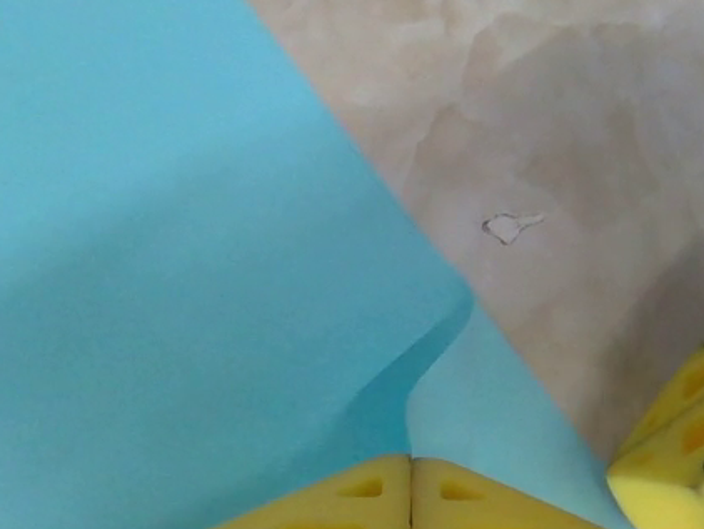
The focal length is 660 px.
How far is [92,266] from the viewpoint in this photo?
0.12m

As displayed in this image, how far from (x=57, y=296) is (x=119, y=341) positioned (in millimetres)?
12

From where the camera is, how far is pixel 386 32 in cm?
14.7

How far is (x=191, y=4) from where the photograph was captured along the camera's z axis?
0.13 metres

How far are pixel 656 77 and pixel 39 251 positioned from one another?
0.16 m

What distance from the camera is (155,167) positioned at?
0.12 metres

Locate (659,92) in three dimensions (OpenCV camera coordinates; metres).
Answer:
(0.086, -0.048, 0.175)

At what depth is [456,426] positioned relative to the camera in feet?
0.43

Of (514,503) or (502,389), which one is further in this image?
(502,389)

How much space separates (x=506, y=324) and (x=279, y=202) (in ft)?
0.18

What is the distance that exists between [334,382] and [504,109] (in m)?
0.08

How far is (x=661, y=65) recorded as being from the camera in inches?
6.99

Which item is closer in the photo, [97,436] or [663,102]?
[97,436]

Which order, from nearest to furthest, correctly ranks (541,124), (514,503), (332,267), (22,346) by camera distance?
1. (514,503)
2. (22,346)
3. (332,267)
4. (541,124)

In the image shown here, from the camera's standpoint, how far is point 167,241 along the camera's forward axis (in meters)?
0.12

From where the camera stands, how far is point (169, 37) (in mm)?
129

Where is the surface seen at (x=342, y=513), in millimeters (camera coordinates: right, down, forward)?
(-1, 28, 75)

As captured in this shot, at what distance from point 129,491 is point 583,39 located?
149 mm

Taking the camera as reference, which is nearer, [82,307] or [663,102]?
[82,307]

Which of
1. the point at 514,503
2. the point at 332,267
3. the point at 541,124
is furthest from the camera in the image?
the point at 541,124

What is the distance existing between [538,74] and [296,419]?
4.04 inches

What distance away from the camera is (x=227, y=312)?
0.12 metres

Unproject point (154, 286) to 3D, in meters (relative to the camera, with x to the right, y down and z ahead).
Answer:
(-0.034, 0.004, 0.118)
